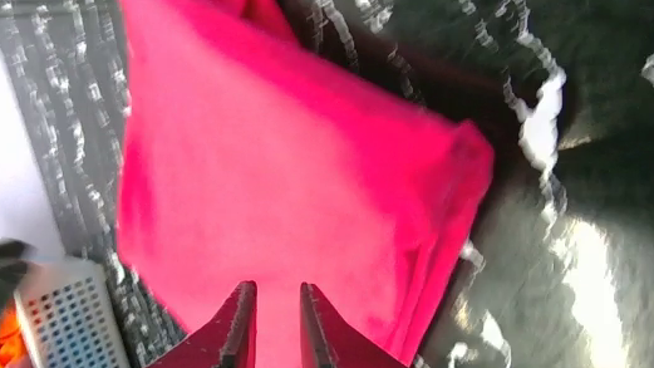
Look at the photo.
The Euclidean distance from the gripper fingertips to the red cloth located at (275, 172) is 8cm.
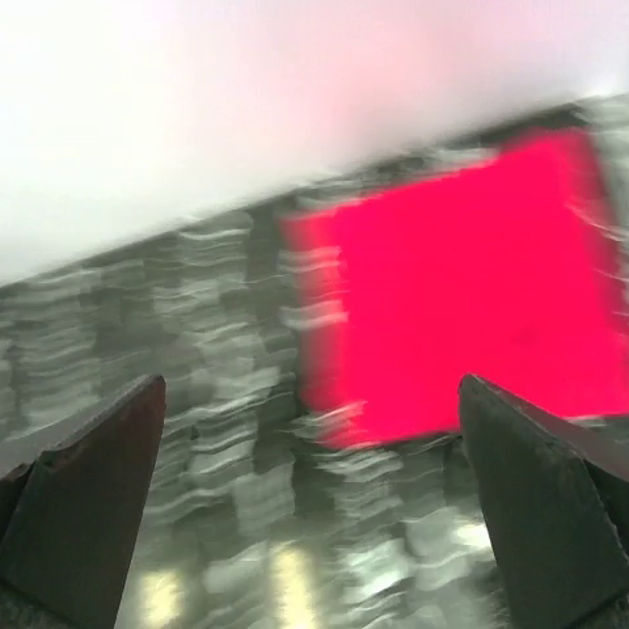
The Euclidean distance from the gripper fingertips to the red cloth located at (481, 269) is 33cm.
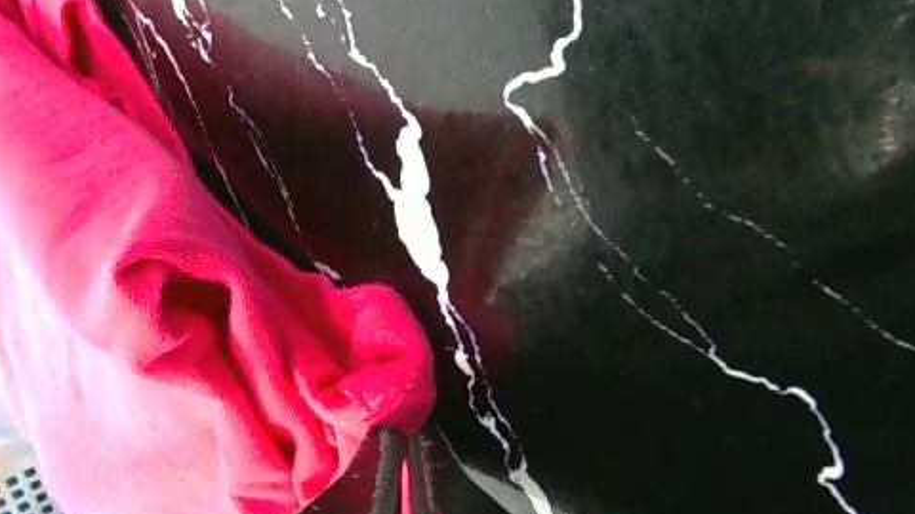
The Euclidean distance from the gripper fingertips to the red cloth located at (201, 385) is 4cm.
